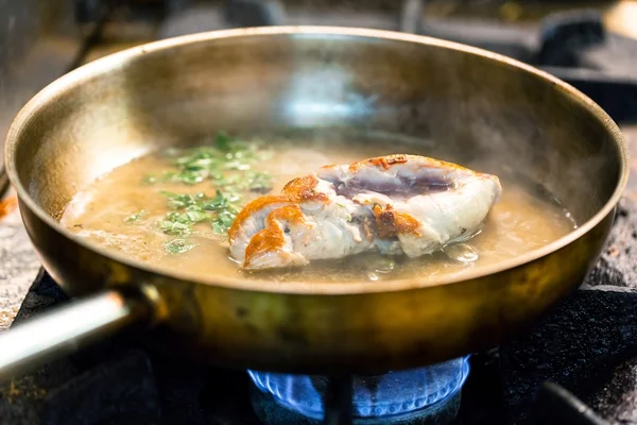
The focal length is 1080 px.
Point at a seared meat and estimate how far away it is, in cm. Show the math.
Location: (363, 213)
Opposite edges: (229, 236), (501, 189)
Size in pixels = √((501 - 229)² + (236 - 189)²) = 276 px
Physical size ≈ 12.8 cm
Distance = focal length × physical size / size in pixels = 1080 × 12.8 / 276 = 50.1 cm
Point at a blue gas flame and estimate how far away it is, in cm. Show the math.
Location: (371, 390)
Opposite edges: (260, 390), (462, 384)
Size in pixels = √((462 - 260)² + (390 - 384)²) = 202 px
Physical size ≈ 9.1 cm
Distance = focal length × physical size / size in pixels = 1080 × 9.1 / 202 = 48.7 cm
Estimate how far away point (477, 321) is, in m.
0.419
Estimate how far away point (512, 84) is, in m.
0.600
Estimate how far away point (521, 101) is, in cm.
59.6
